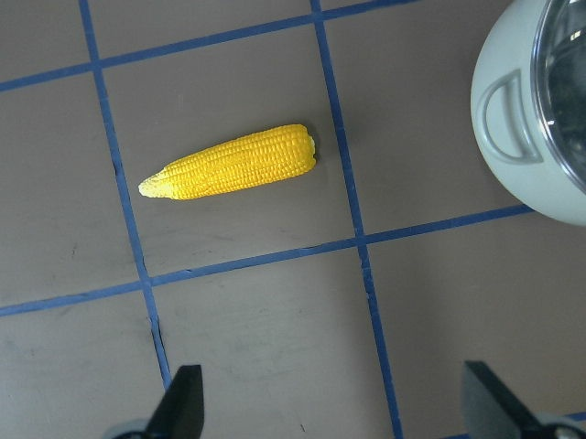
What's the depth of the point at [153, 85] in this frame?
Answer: Around 44.4 cm.
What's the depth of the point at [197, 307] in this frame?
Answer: Around 46.0 cm.
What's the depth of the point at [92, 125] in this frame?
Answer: Around 44.9 cm.
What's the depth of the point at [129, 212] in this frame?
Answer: Around 45.5 cm.
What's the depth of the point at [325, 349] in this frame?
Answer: Around 46.0 cm.
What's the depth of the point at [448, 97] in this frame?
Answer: Around 43.6 cm.
